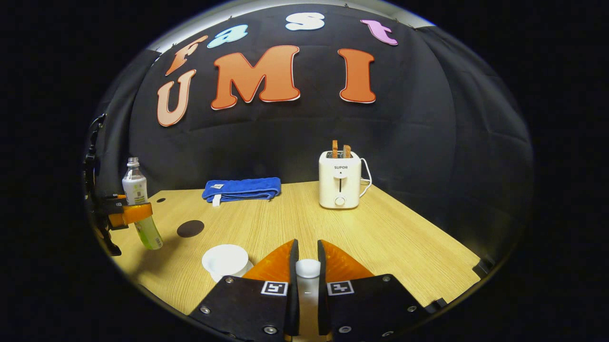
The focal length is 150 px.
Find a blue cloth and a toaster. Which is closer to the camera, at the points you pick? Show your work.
Blue cloth: pixel (263, 188), depth ≈ 59.7 cm
Toaster: pixel (339, 169), depth ≈ 41.7 cm
Comparison: 41.7 < 59.7
Closer: toaster
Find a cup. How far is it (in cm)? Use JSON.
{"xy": [225, 261], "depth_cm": 17.8}
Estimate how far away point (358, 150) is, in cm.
66.7
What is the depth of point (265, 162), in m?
0.67
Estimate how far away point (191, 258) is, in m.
0.22
